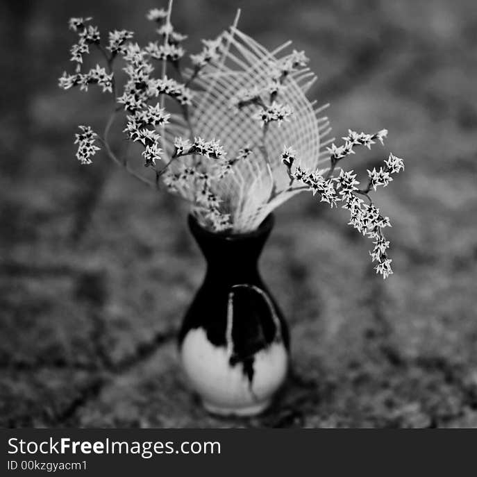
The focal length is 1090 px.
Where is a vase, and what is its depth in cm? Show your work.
Pixel: (234, 325)
Edge pixels: (230, 234), (238, 414)
Size in the image = √((238 − 230)² + (414 − 234)²) = 180 px
Physical size ≈ 7.3 cm
Distance from the camera = focal length × physical size ÷ size in the image = 1090 × 7.3 ÷ 180 = 44.2 cm
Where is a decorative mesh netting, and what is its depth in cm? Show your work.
Pixel: (246, 130)
Edge pixels: (236, 28), (264, 219)
Size in the image = √((264 − 236)² + (219 − 28)²) = 193 px
Physical size ≈ 7.6 cm
Distance from the camera = focal length × physical size ÷ size in the image = 1090 × 7.6 ÷ 193 = 42.9 cm
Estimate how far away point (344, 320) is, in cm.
52.5
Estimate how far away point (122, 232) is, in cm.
58.3
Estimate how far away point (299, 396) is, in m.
0.48
